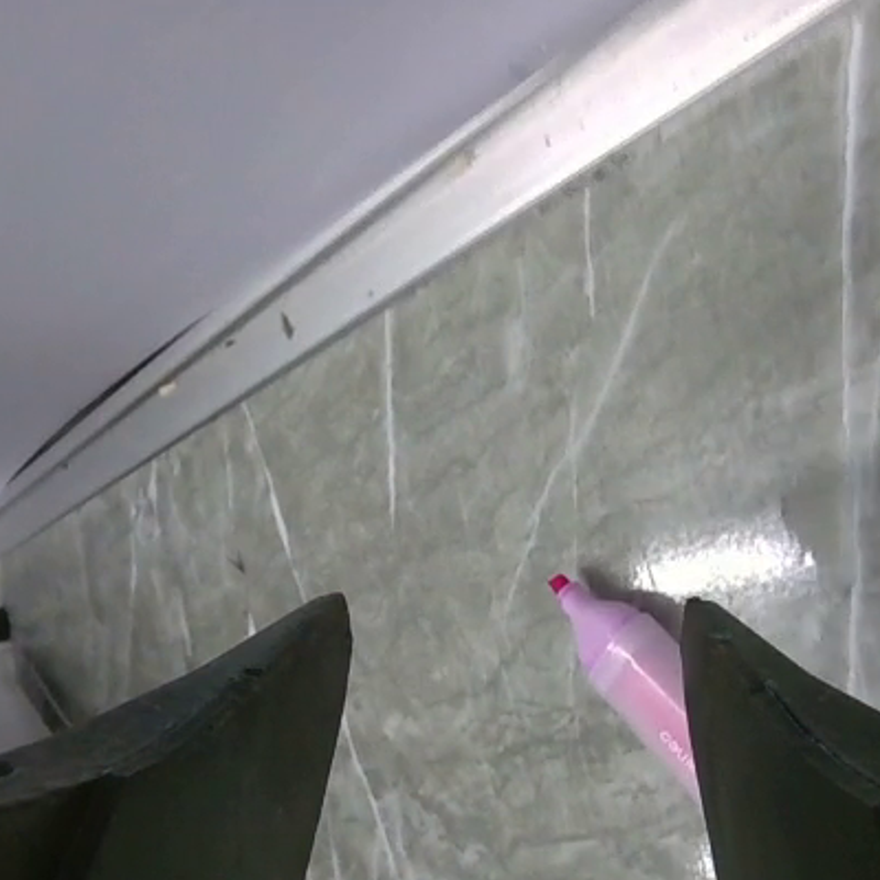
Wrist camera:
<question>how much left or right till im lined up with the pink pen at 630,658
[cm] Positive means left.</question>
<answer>-2.5</answer>
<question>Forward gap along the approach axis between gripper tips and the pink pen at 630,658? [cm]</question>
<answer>1.9</answer>
